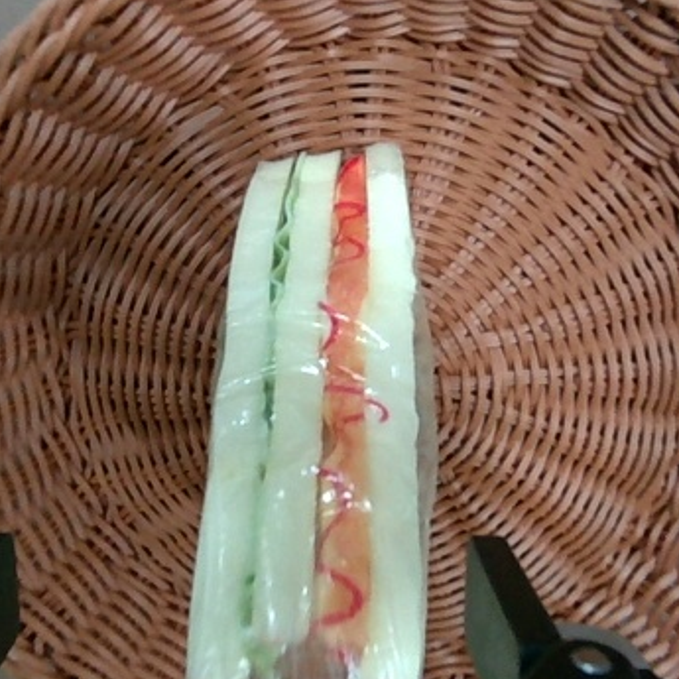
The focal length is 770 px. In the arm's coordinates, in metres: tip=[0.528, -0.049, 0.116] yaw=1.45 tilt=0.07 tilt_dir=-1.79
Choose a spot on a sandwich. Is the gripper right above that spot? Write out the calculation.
Sandwich: pixel (317, 430)
Going straight down, the gripper lands at: (248, 545)
Error right in the picture ≈ 0.014 m
Error up in the picture ≈ 0.021 m
Picture right, in the arm's axes = (cos(yaw), sin(yaw)) = (cos(1.45), sin(1.45)) = (0.121, 0.993)
Picture up, in the arm's axes = (-sin(yaw), cos(yaw)) = (-0.993, 0.121)
Move = error right · picture right + error up · picture up = 0.014 · (0.121, 0.993) + 0.021 · (-0.993, 0.121) = (-0.019, 0.016) m
New position = tip + move = (0.528, -0.049) + (-0.019, 0.016) = (0.509, -0.033) m
Distance to move = √((-0.019)² + 0.016²) = 0.025 m
Lined up (within 0.02 m)? 0.025 ≥ 0.02, so no
